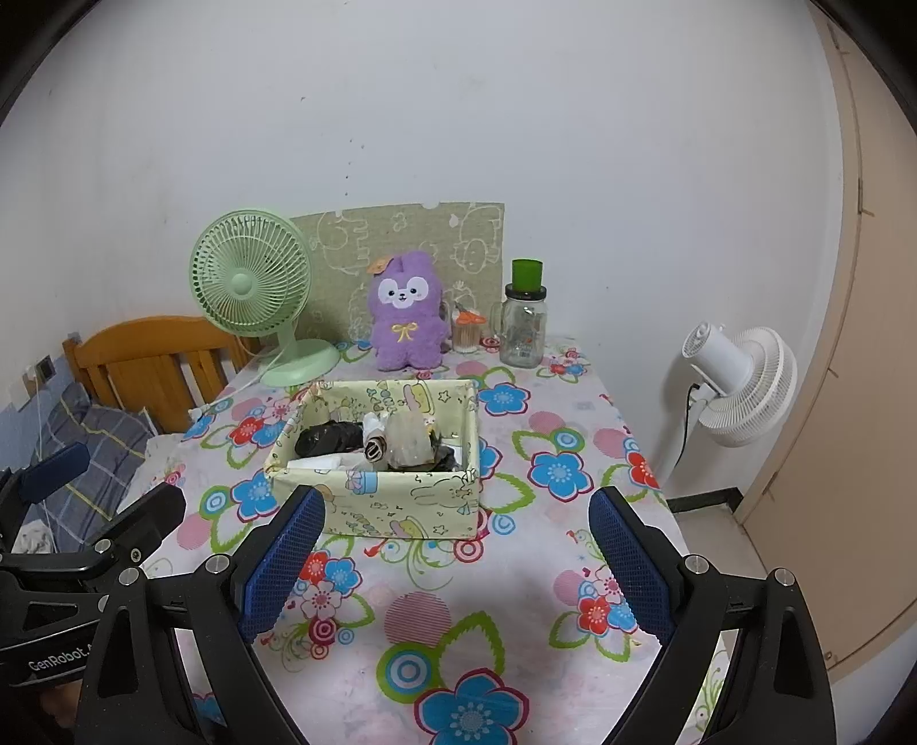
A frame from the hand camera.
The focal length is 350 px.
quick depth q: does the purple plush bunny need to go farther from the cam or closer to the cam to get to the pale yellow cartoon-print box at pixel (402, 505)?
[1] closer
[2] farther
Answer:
1
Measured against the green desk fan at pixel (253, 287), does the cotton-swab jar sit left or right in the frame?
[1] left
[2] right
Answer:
2
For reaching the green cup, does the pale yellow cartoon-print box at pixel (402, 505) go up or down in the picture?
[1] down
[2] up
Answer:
2
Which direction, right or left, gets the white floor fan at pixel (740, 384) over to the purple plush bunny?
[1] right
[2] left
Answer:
2
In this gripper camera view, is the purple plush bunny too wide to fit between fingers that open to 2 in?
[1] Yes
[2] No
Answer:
1
